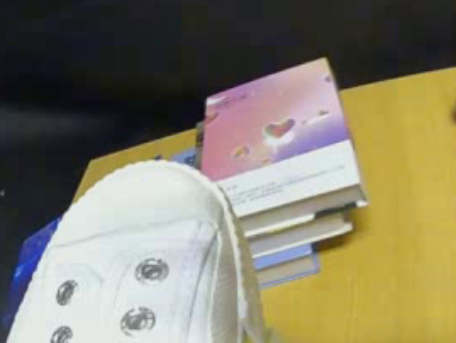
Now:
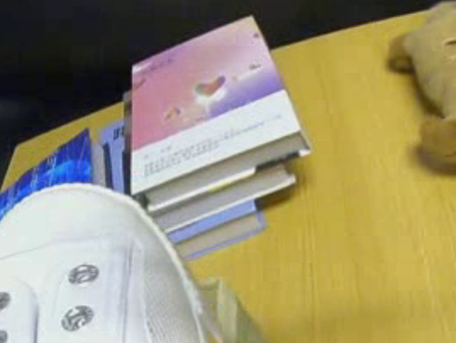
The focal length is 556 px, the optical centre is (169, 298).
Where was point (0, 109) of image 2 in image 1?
[78, 125]
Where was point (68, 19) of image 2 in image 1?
[150, 44]
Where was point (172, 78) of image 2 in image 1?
[243, 116]
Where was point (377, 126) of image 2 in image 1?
[435, 180]
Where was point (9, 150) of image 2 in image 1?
[82, 165]
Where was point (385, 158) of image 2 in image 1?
[439, 213]
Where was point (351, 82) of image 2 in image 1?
[415, 133]
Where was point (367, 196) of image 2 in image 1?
[417, 249]
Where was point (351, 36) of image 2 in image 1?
[421, 83]
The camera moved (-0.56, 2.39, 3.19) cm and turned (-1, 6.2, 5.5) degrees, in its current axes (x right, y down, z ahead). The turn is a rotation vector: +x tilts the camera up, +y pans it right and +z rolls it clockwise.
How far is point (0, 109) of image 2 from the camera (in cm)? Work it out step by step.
Same point in image 1: (78, 125)
Lens distortion: too large to triangulate
Estimated depth ≈ 86.3 cm
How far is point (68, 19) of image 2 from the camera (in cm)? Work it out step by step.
Same point in image 1: (150, 44)
Lens distortion: too large to triangulate
Estimated depth ≈ 70.1 cm
